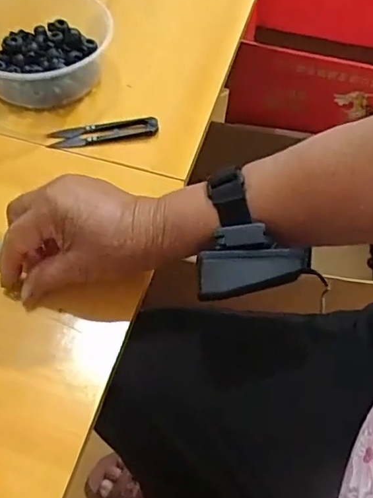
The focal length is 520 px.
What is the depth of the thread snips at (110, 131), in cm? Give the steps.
Edges: (49, 143), (159, 127)
Physical size ~ 10.4 cm
Size in the image = sqrt((159 - 49)**2 + (143 - 127)**2) = 111 px
Distance from the camera = focal length * physical size / size in the image = 520 * 10.4 / 111 = 48.7 cm
